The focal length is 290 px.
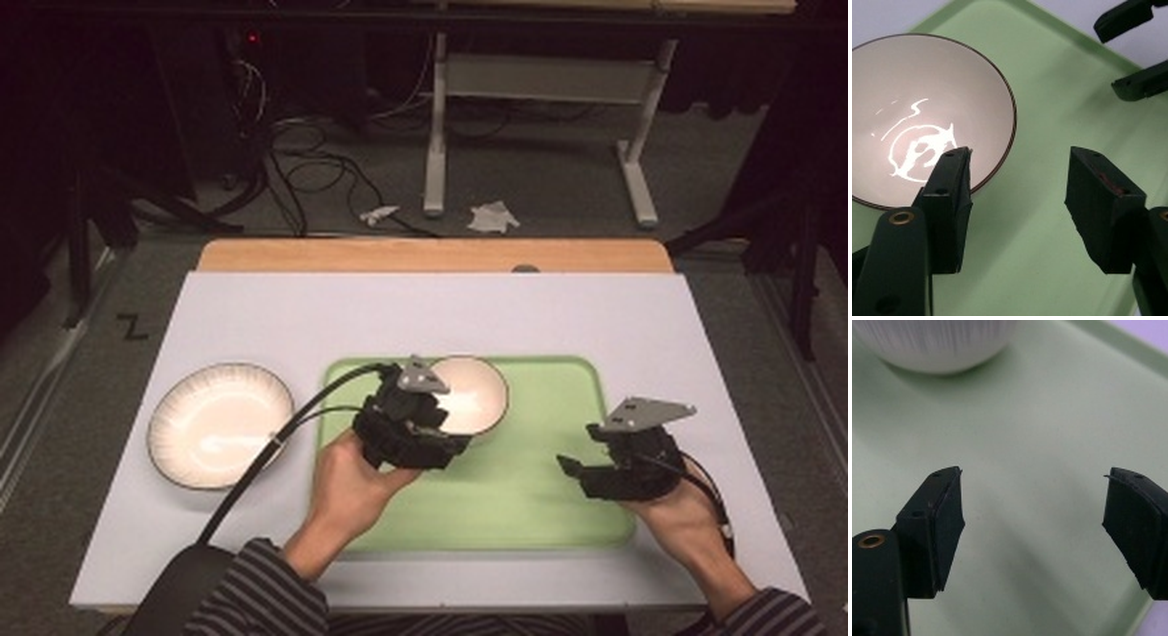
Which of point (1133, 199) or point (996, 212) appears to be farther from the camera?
point (996, 212)

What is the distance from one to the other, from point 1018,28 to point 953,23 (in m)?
0.077

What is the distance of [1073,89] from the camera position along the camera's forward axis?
1.067ft

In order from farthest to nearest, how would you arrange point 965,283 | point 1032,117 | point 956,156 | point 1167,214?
point 1032,117 > point 965,283 > point 956,156 > point 1167,214

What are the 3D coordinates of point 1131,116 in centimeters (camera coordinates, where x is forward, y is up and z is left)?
(32.2, 4.6, -13.3)

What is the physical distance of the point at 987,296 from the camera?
0.722 ft

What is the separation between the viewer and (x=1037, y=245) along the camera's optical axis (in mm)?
248

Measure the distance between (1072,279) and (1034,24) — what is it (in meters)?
0.289

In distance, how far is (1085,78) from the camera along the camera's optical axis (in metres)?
0.334

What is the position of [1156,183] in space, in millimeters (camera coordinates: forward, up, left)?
(291, -25, -144)

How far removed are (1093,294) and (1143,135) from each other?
0.173m

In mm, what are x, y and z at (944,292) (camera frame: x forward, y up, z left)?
(207, -100, 48)

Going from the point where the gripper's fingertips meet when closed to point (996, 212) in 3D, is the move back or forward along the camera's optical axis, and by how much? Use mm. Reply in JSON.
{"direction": "forward", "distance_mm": 140}

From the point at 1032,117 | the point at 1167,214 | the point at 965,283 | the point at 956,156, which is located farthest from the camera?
the point at 1032,117

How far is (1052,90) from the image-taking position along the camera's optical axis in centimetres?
31.9

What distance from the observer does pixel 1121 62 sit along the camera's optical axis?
34.1 cm

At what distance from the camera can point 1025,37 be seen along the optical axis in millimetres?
341

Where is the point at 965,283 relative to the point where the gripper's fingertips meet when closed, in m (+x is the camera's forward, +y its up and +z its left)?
(0.106, -0.091, 0.037)

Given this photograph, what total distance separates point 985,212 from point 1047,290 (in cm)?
8.1

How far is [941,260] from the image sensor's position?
8.1 cm

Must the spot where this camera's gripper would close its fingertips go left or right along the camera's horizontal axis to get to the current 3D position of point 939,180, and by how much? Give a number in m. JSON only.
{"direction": "left", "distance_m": 0.024}

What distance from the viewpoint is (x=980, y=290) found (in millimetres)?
221

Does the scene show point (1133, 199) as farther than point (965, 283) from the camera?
No

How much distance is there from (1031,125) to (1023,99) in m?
0.032

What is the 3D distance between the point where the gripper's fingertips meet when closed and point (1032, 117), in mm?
195

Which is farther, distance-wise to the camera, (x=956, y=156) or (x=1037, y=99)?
(x=1037, y=99)

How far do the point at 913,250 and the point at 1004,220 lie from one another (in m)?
0.195
